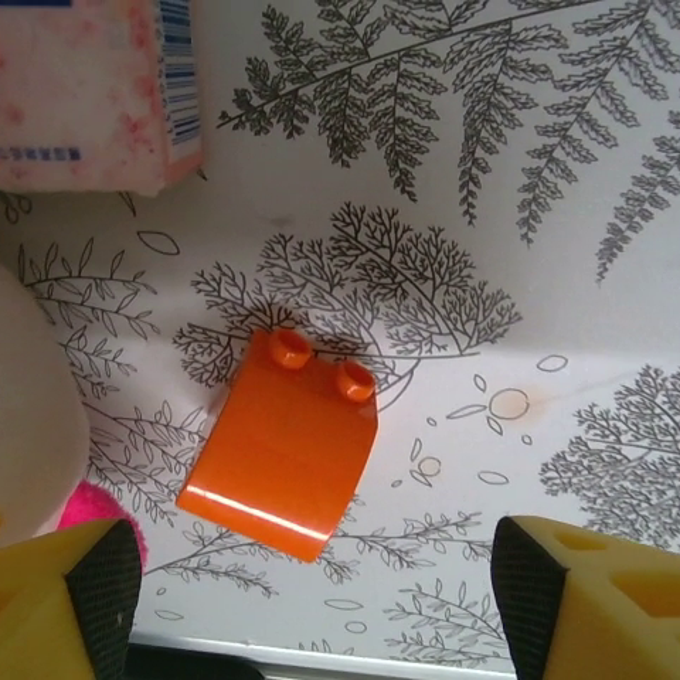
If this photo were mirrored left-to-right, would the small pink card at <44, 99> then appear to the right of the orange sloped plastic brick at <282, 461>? yes
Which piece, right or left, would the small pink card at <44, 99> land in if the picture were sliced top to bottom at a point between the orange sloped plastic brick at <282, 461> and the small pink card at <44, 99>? left
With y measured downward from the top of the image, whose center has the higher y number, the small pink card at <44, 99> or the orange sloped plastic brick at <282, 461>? the orange sloped plastic brick
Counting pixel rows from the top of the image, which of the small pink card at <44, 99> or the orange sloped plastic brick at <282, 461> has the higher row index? the orange sloped plastic brick
